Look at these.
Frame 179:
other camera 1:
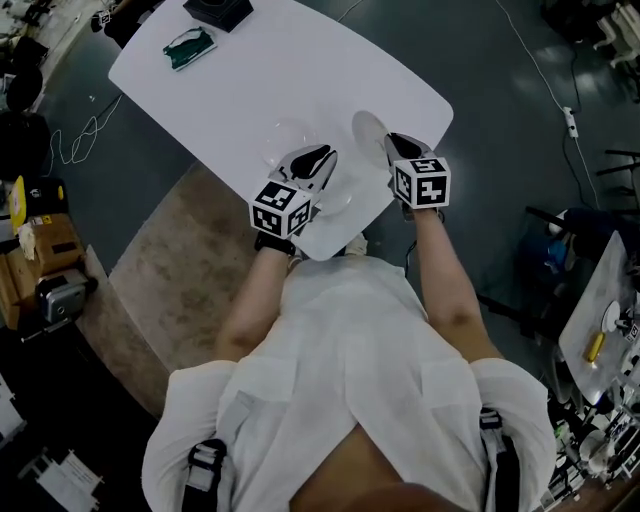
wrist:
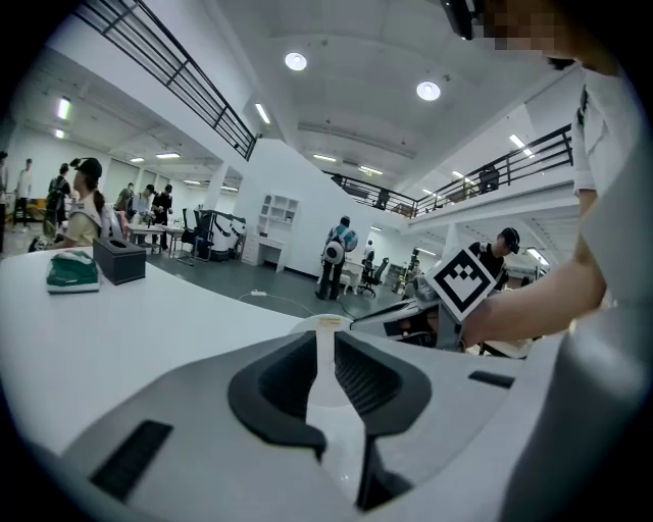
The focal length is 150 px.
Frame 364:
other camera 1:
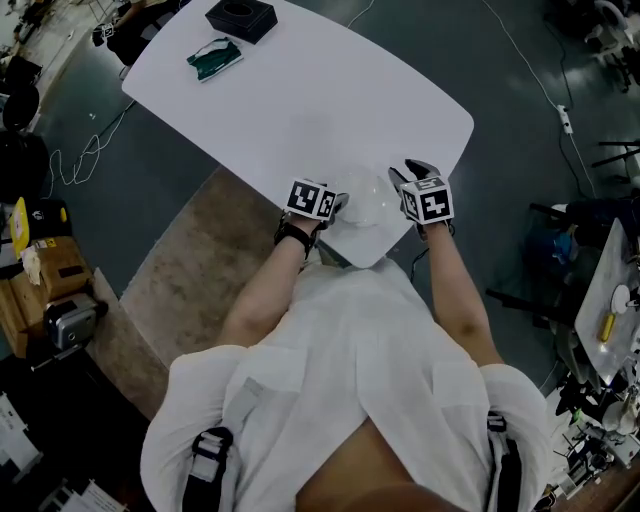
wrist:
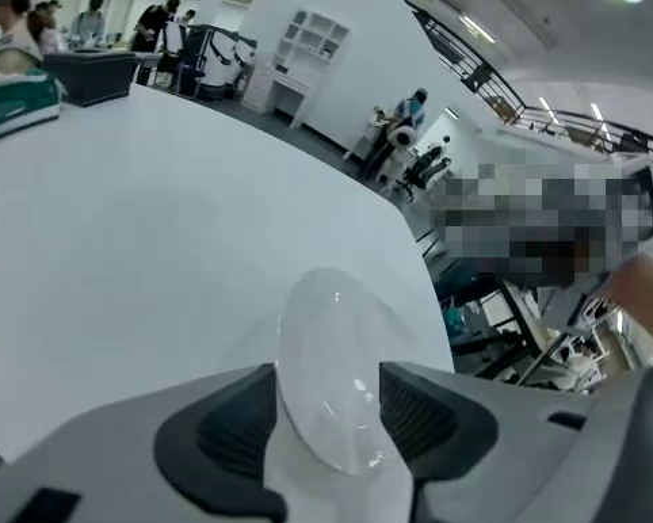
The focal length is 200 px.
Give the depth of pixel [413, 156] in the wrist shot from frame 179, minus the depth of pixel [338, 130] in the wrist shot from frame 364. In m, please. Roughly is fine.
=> 2.0
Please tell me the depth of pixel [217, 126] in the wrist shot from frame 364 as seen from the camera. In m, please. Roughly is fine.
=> 0.4
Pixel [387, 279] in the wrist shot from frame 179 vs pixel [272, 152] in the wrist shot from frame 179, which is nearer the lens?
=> pixel [272, 152] in the wrist shot from frame 179
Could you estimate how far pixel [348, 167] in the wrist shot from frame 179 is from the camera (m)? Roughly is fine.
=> 6.7
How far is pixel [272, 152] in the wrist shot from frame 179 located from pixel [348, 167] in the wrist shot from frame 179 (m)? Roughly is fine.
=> 4.1
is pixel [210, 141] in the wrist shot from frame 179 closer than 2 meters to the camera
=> No
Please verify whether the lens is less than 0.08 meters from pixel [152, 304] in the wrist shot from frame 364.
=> No
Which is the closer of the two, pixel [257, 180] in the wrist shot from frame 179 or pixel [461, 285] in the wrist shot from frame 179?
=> pixel [461, 285] in the wrist shot from frame 179
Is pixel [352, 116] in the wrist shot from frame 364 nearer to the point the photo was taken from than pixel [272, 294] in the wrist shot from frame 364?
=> No
